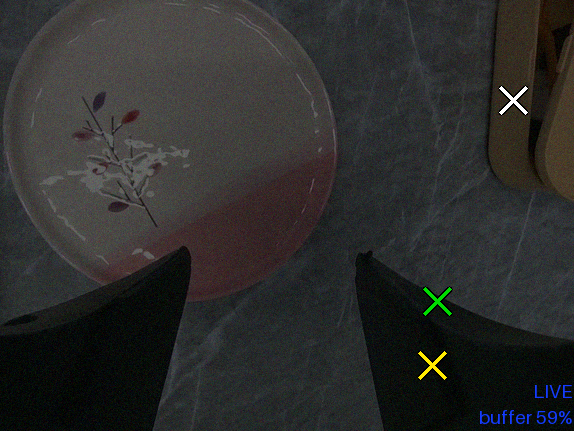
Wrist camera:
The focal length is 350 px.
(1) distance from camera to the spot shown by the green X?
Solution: 3.7 inches
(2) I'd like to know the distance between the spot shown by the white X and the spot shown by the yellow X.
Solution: 11.1 inches
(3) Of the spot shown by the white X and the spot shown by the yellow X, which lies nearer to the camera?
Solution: The spot shown by the yellow X
